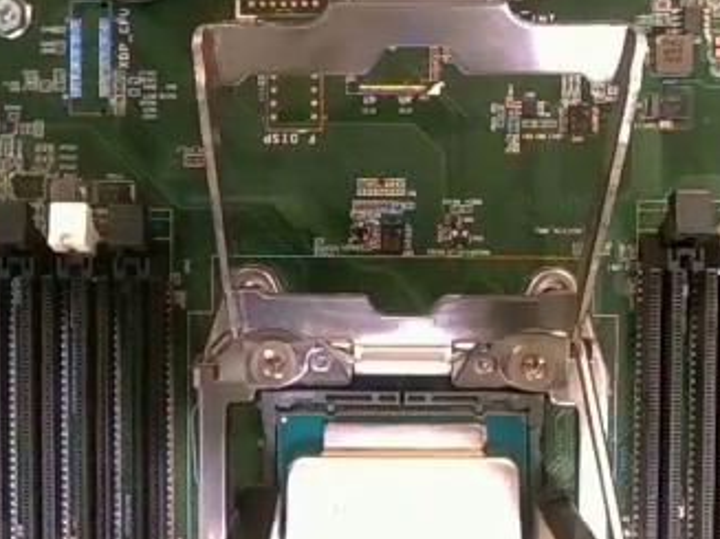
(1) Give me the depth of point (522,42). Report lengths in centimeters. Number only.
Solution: 15.9
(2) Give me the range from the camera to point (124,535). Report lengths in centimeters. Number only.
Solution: 16.3
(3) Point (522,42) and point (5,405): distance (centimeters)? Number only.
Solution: 11.7
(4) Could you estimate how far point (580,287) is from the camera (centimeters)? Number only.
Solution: 16.1
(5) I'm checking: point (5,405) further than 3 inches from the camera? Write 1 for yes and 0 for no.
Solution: 1
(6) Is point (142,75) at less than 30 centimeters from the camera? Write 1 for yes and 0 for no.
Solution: 1
